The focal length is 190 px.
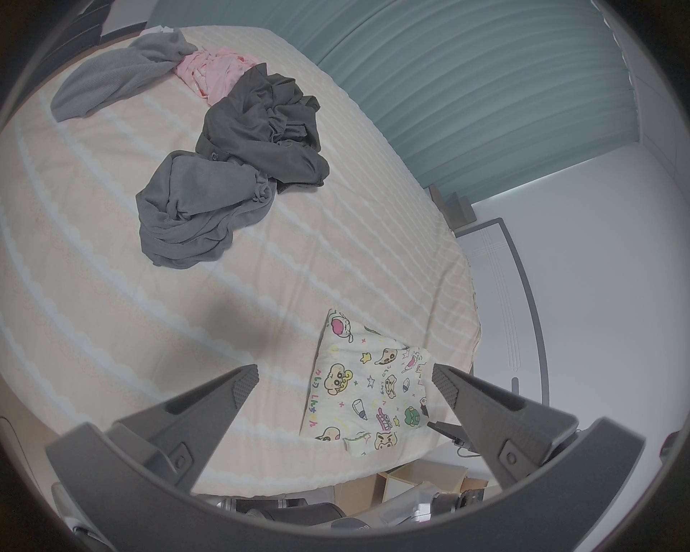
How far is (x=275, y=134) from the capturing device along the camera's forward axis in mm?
245

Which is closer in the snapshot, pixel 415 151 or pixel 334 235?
pixel 334 235

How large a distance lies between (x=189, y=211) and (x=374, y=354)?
1.056ft

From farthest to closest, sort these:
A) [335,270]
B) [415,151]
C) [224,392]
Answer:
[415,151]
[335,270]
[224,392]

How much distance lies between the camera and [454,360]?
2.183ft

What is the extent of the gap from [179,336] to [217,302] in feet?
0.19

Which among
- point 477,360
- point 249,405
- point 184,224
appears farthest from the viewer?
point 477,360

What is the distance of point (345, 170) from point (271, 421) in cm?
58.1

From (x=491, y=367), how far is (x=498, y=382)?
10.0 cm

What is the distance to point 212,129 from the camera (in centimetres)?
17.1

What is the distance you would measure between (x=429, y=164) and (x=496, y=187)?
2.322 feet

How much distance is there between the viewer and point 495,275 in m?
1.07

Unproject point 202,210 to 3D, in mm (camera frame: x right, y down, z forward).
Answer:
(-147, -68, 160)

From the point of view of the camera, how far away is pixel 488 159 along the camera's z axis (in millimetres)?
1122

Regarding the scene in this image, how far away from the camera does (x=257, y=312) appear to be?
0.23 metres

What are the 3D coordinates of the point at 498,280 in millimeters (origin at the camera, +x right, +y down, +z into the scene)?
(1036, 33, 1030)

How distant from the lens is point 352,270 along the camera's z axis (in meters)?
0.39

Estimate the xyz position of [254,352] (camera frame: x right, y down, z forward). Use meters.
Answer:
(-0.113, 0.095, 0.210)

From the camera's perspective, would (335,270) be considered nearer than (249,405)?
No

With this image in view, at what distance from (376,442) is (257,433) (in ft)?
0.71

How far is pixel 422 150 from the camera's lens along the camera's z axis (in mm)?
1234

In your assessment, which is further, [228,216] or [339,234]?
[339,234]

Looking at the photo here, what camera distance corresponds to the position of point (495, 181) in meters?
1.27
